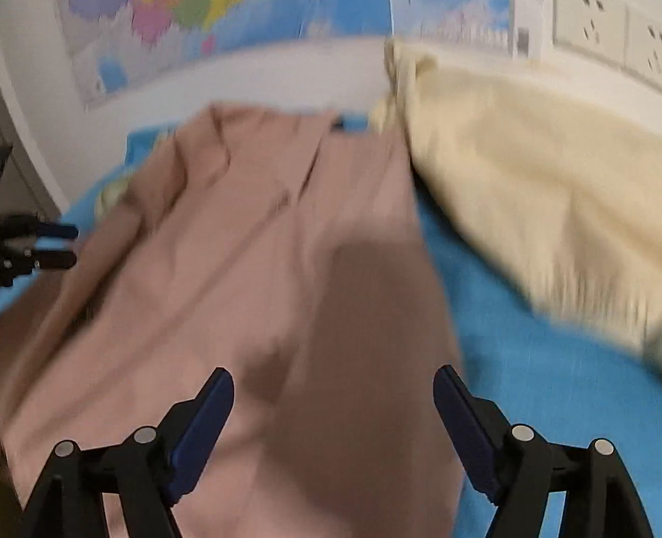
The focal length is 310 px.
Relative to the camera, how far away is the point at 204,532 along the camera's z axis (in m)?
0.119

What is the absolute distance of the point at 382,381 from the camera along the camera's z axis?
14.8 cm

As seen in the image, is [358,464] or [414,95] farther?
[414,95]

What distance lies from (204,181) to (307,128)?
13.6 centimetres

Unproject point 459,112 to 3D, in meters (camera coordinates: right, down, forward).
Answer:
(0.108, -0.136, 0.229)

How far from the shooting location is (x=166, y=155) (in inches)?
13.27

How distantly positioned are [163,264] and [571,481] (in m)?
0.313

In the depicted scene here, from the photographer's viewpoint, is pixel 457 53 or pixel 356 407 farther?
pixel 457 53

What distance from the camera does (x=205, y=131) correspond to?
0.349 meters

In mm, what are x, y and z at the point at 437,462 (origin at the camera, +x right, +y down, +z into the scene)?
(51, 91, 123)

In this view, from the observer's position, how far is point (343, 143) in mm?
317

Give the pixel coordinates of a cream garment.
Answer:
(558, 190)

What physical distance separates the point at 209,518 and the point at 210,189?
1.061 ft

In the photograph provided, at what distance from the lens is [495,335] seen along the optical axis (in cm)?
19.3

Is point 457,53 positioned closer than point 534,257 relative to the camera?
No

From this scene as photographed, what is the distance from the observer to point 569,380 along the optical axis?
6.27 inches

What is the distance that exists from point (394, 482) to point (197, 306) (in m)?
0.184

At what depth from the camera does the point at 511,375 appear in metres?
0.170
